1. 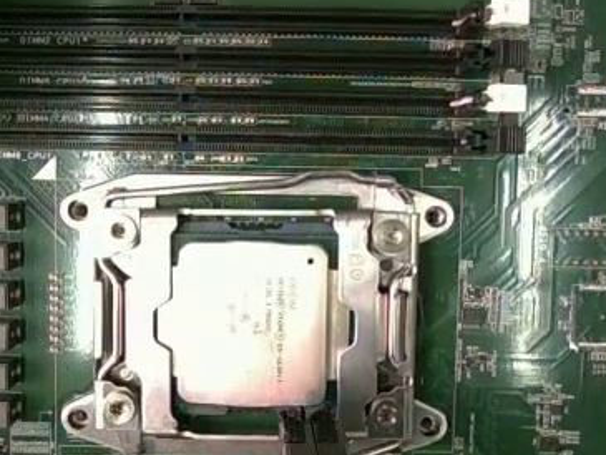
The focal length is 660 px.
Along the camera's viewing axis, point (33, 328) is 17.3 cm out.
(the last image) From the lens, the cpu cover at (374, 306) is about 16.8 cm away.
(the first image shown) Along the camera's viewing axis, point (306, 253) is 16.6 cm out.
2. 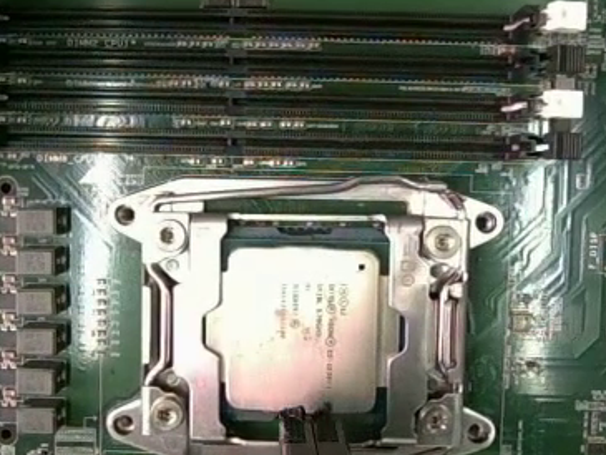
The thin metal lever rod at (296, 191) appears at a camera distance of 16.9 cm.
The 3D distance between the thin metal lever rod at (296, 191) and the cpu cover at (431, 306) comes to 4.5 cm.
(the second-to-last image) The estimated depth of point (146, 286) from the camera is 16.7 cm.
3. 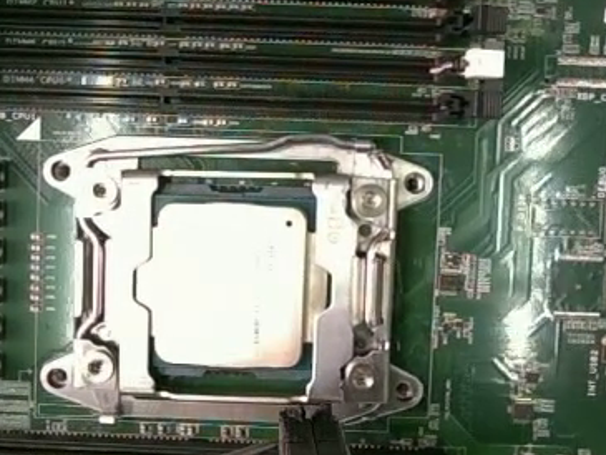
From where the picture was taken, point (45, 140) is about 17.2 cm away.
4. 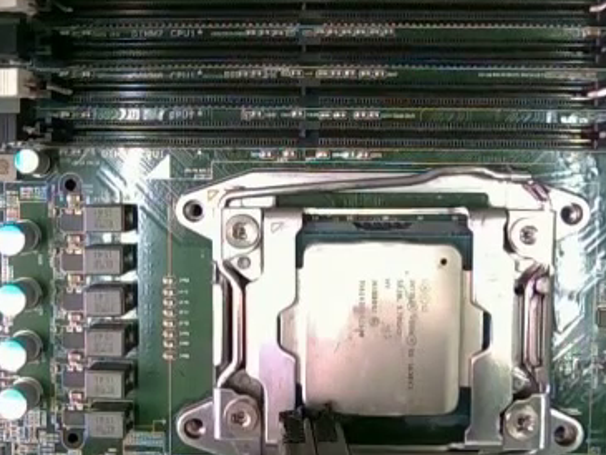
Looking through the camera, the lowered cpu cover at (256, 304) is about 16.1 cm away.
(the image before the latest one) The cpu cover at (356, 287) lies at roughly 17.1 cm from the camera.
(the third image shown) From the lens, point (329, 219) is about 16.8 cm away.
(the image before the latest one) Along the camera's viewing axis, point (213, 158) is 17.2 cm out.
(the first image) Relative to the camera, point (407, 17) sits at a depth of 16.8 cm.
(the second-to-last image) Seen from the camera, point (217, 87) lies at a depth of 17.1 cm.
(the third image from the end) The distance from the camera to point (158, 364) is 16.8 cm.
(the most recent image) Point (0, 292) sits 15.9 cm from the camera.
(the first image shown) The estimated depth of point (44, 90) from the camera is 16.8 cm.
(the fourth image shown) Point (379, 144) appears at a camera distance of 16.3 cm.
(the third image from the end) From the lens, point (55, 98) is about 16.7 cm away.
